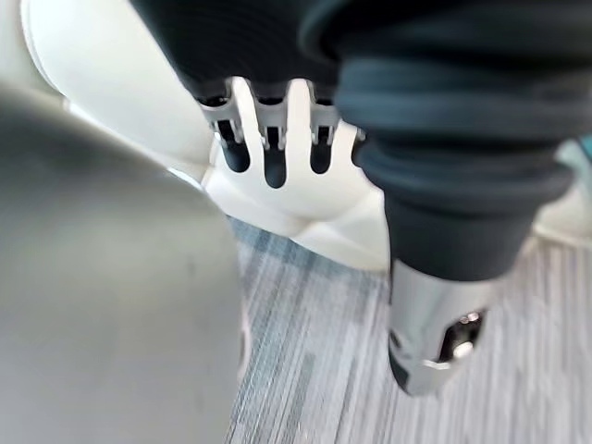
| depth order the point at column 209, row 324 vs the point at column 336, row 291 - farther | point at column 336, row 291 |
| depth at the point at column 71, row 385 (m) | 0.103 |
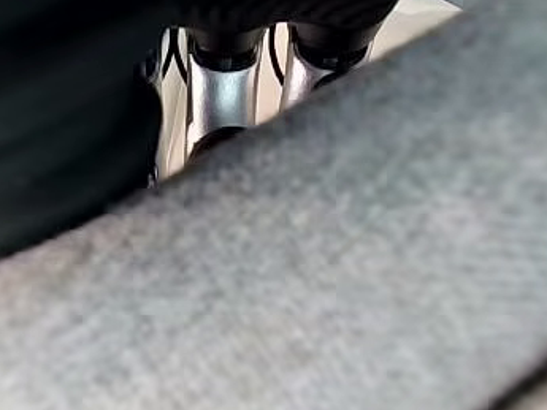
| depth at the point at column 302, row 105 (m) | 0.070 |
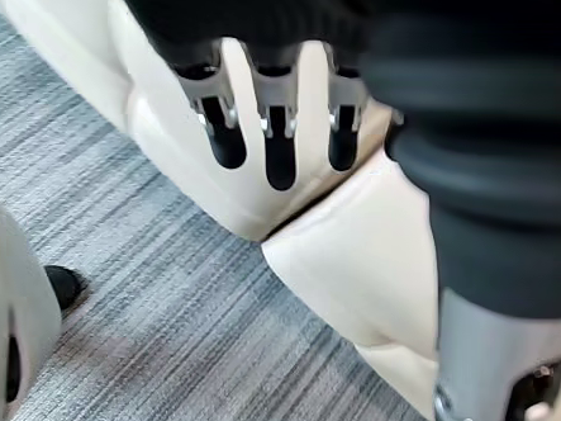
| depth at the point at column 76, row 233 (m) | 0.622 |
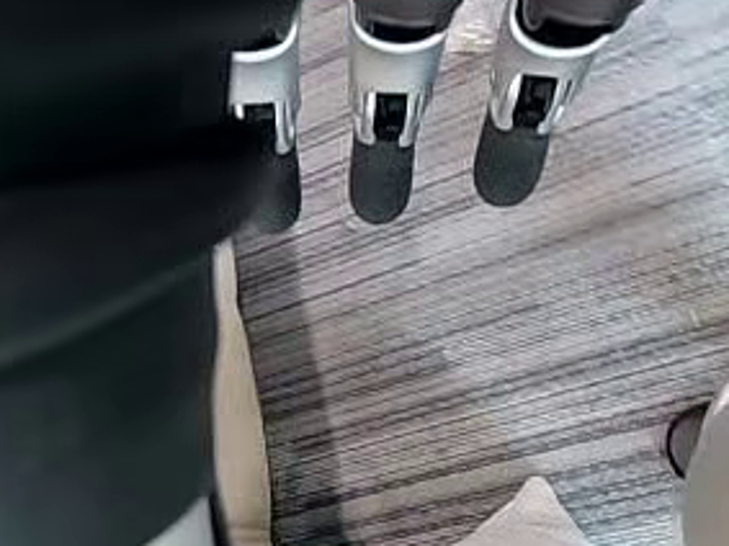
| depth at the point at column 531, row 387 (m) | 0.575 |
